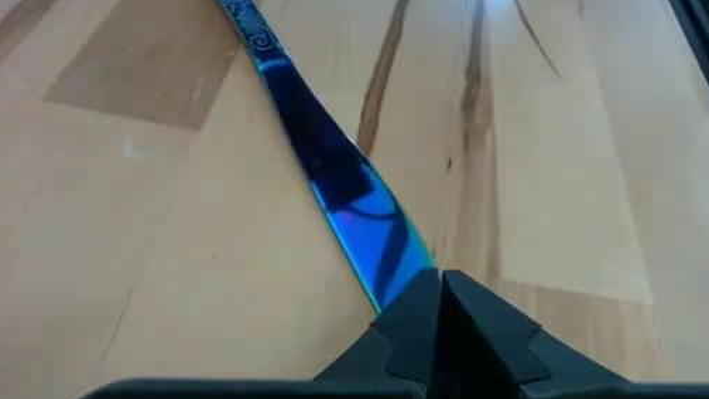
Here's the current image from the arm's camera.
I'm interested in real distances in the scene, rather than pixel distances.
- point-to-point distance the spot at pixel (132,286)–the spot at pixel (540,194): 10.9 cm
- depth order the spot at pixel (623,212) vs the spot at pixel (639,95) - farther: the spot at pixel (639,95)
- the spot at pixel (47,307) depth: 9.5 cm
